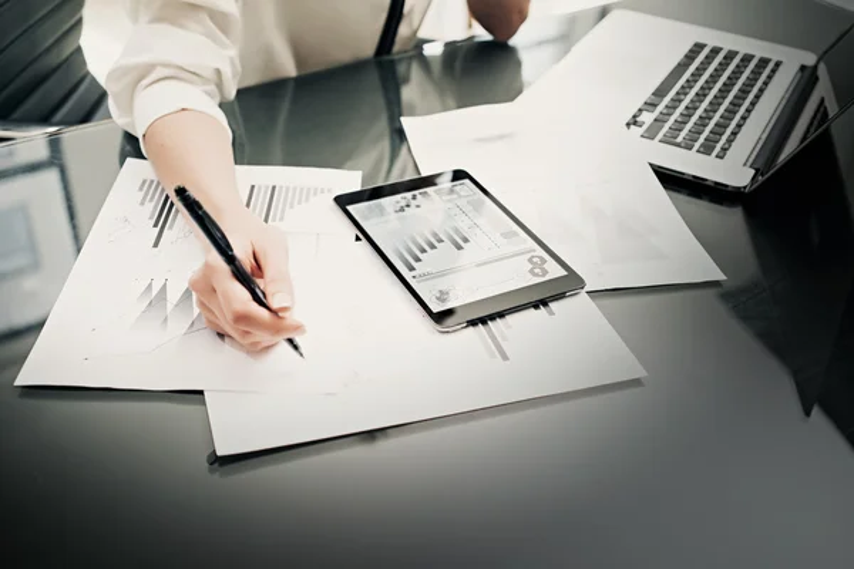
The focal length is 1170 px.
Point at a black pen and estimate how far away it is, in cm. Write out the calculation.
Location: (225, 251)
Edges: (178, 187), (303, 357)
Size in the image = √((303 − 178)² + (357 − 187)²) = 211 px
Real size ≈ 14.4 cm
Distance = focal length × real size / size in the image = 1170 × 14.4 / 211 = 79.8 cm
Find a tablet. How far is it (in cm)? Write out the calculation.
Location: (457, 249)
Edges: (340, 195), (574, 292)
Size in the image = √((574 − 340)² + (292 − 195)²) = 253 px
Real size ≈ 18.6 cm
Distance = focal length × real size / size in the image = 1170 × 18.6 / 253 = 86.0 cm
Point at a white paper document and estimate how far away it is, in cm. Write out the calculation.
Location: (410, 354)
Edges: (205, 393), (619, 342)
Size in the image = √((619 − 205)² + (393 − 342)²) = 417 px
Real size ≈ 27.9 cm
Distance = focal length × real size / size in the image = 1170 × 27.9 / 417 = 78.3 cm
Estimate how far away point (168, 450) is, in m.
0.727
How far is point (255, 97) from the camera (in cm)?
108.4
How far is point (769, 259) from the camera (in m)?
0.892
